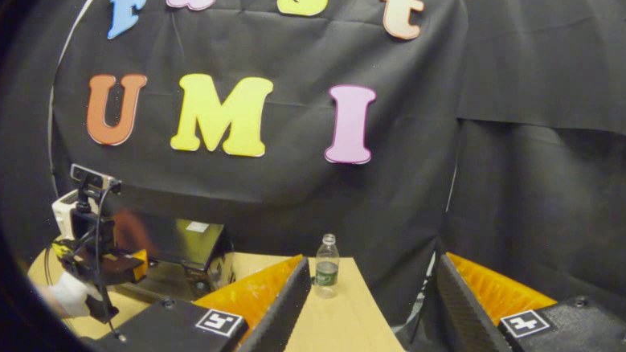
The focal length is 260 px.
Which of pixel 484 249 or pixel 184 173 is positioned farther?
pixel 184 173

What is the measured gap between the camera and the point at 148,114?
788mm

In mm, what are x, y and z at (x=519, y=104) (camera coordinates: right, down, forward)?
(588, -233, 549)

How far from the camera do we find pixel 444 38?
821mm

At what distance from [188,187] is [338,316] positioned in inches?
26.44

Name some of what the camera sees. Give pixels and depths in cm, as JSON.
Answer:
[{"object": "oven", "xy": [178, 245], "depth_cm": 51.7}, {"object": "bottle", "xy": [327, 264], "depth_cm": 61.6}]

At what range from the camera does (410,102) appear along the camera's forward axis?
876 millimetres

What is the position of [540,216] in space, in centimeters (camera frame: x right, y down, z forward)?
(57.1, 13.7, 47.1)

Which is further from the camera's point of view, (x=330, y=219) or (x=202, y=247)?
(x=330, y=219)

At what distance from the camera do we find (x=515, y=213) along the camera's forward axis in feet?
1.861

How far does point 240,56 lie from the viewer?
81.7 centimetres

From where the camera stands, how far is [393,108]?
860 mm

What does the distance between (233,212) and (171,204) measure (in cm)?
24.3

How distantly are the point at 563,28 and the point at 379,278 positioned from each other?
4.076 feet

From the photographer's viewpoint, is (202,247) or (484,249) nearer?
(202,247)

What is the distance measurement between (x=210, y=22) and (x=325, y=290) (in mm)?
1092

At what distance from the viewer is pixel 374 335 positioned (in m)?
0.492

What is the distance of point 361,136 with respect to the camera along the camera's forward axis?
87.1 centimetres
